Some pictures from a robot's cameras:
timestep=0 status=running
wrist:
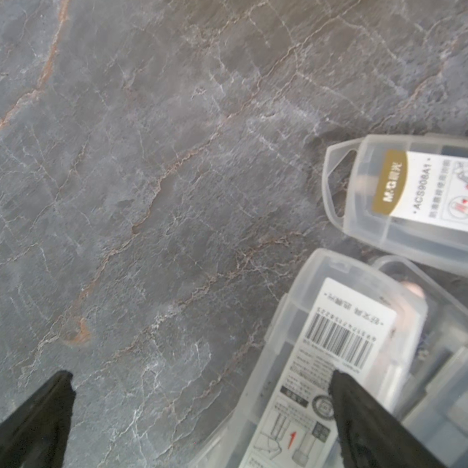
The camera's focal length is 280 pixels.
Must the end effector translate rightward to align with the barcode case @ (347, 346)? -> yes
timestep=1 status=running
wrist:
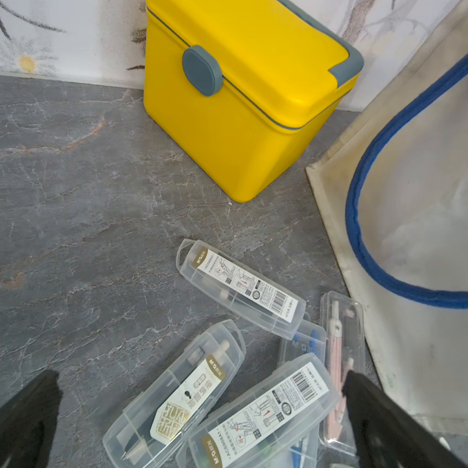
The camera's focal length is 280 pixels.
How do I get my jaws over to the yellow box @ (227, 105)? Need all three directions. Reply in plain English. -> 2.6 cm right, 5.9 cm up and 23.6 cm forward in the hand's frame.
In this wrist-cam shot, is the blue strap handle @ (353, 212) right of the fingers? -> yes
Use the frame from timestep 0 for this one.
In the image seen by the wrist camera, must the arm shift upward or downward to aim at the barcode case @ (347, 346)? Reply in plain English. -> Needs to go up.
